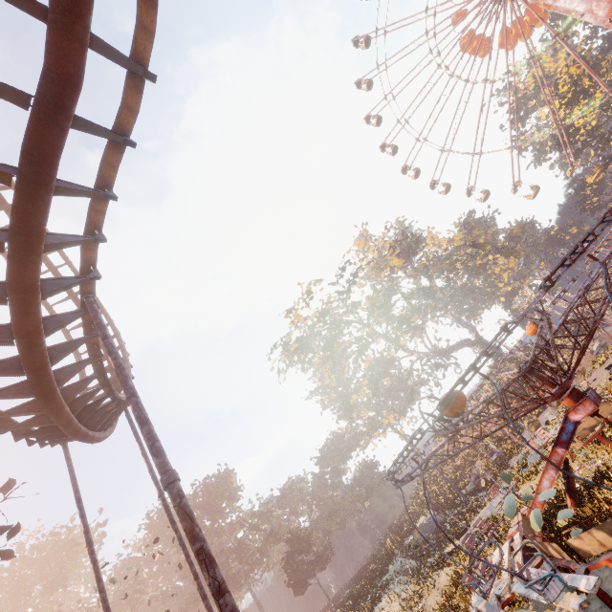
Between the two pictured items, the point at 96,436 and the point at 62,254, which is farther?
the point at 62,254

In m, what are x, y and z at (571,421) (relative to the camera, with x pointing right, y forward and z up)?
(6.82, 7.86, -2.96)

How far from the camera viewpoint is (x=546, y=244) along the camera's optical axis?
59938mm

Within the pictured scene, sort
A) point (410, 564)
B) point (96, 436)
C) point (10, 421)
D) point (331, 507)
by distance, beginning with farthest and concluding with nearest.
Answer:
point (331, 507) → point (410, 564) → point (96, 436) → point (10, 421)

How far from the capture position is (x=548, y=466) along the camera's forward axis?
853 centimetres

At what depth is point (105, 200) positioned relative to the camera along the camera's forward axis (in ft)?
16.8

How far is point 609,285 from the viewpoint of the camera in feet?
19.4

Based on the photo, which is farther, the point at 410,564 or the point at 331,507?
the point at 331,507

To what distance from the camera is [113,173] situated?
4.95m

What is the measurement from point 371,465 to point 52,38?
6683 centimetres

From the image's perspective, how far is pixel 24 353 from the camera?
4.91 m

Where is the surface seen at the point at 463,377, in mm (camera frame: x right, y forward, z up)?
(2727, 5305, -1235)

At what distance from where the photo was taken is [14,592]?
39.5 m

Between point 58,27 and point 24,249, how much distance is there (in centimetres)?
250

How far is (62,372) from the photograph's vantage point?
255 inches

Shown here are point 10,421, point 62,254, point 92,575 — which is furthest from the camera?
point 92,575

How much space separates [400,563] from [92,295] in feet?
95.0

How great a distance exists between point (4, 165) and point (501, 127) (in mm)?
92949

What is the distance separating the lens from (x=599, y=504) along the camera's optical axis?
7.46 meters

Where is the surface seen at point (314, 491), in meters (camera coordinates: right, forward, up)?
(1.53, 57.53, -34.97)

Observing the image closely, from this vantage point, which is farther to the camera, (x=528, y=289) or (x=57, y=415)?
(x=528, y=289)

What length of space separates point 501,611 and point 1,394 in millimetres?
10991

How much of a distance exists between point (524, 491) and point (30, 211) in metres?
10.4
